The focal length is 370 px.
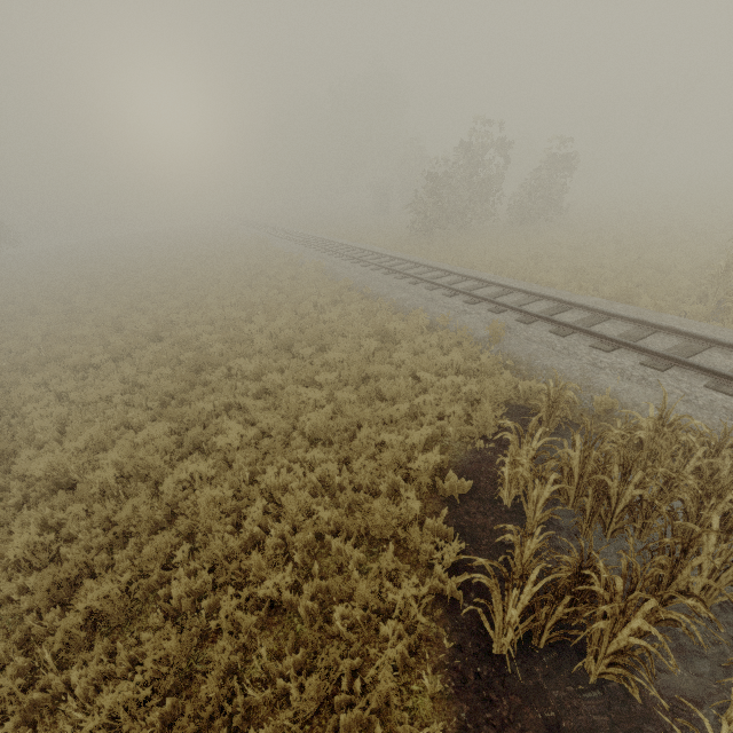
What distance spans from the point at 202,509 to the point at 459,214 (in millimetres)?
26132

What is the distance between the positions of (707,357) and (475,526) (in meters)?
7.05

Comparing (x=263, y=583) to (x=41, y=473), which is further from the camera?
(x=41, y=473)

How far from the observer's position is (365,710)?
3.89m

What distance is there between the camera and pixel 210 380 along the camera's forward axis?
35.8ft

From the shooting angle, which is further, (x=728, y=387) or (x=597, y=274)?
(x=597, y=274)

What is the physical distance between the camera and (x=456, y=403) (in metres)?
8.13

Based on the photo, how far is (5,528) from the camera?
6.57m

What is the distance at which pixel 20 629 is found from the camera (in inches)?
197

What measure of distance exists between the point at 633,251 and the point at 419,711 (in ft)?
68.3

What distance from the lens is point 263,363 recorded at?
11.2 metres

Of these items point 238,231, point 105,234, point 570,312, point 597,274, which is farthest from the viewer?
point 105,234

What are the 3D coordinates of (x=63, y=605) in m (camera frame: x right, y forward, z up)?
(-4.51, 5.46, -3.56)

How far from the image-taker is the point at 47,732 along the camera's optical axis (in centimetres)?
406

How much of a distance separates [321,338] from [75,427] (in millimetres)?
7110

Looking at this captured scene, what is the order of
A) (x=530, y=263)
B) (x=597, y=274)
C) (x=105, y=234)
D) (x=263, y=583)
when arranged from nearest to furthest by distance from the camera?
(x=263, y=583)
(x=597, y=274)
(x=530, y=263)
(x=105, y=234)

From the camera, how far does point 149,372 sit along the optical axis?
11.8m

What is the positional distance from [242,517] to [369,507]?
7.02 feet

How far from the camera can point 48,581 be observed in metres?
5.27

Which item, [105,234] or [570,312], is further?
[105,234]

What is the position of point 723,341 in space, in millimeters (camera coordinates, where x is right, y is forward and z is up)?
(8289, 8516, 572)

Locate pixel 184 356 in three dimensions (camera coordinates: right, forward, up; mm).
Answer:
(-5982, 12078, 321)
